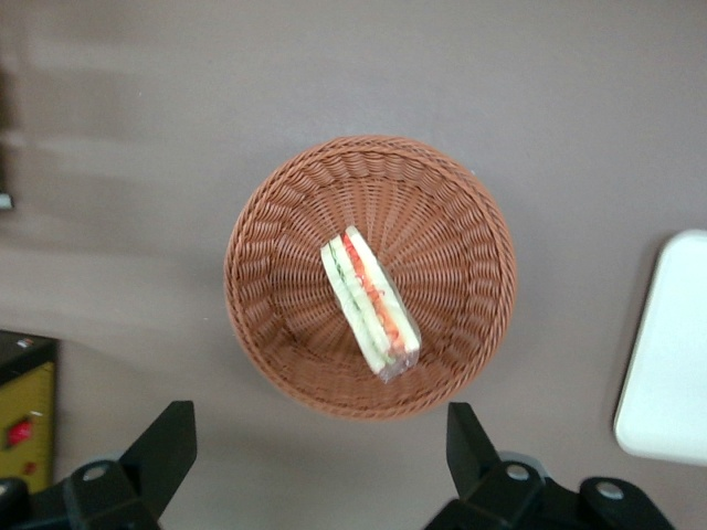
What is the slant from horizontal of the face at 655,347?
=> approx. 1 deg
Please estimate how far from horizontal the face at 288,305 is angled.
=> approx. 3 deg
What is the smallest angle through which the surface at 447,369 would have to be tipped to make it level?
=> approx. 60 deg
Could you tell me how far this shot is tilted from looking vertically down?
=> approx. 9 deg
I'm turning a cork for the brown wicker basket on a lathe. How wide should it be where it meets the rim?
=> approx. 0.273 m
